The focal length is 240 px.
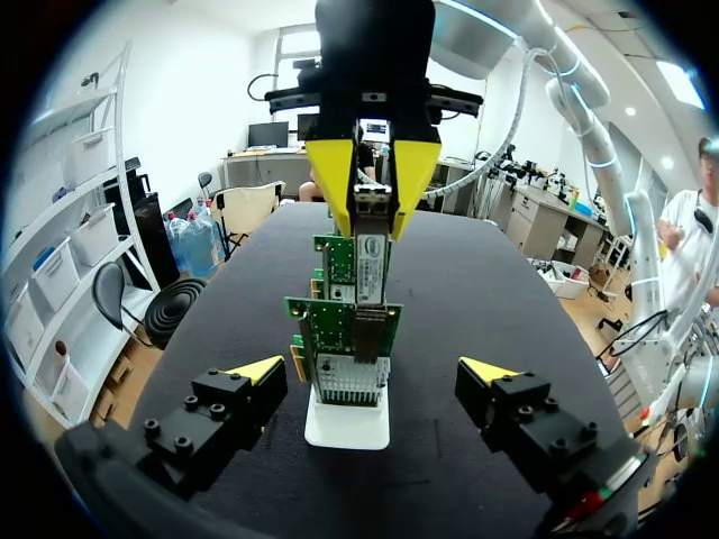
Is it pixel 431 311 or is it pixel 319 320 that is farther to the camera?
pixel 431 311

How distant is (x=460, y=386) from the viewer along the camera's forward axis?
0.320 ft

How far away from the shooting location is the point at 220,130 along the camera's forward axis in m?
1.967

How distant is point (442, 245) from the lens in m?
0.529

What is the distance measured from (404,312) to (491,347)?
13.8cm

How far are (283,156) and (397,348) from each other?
2.473 meters

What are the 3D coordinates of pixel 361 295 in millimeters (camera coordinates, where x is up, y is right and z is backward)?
(-11, -5, -123)

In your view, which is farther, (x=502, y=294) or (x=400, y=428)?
(x=502, y=294)

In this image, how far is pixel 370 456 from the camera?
17.1cm

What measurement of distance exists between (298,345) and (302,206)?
1.944 ft

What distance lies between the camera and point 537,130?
2078 millimetres

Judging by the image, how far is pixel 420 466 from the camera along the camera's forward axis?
6.42 inches

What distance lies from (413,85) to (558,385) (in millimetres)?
387

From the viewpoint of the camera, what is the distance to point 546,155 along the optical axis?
2.196m

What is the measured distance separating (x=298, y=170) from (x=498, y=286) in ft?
9.471

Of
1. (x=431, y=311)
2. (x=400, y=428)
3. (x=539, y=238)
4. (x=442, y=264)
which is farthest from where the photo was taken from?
(x=539, y=238)

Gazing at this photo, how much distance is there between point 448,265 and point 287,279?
309mm

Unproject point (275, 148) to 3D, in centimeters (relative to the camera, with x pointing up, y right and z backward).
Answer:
(153.2, -115.1, -242.0)

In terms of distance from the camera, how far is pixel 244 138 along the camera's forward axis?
2.477 metres

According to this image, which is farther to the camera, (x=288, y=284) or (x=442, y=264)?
(x=442, y=264)

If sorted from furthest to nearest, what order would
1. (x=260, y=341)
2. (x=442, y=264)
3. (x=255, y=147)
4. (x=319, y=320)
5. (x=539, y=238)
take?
(x=255, y=147), (x=539, y=238), (x=442, y=264), (x=260, y=341), (x=319, y=320)

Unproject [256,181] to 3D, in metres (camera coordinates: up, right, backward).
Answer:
(1.268, -1.544, -2.771)

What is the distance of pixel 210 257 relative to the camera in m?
1.495
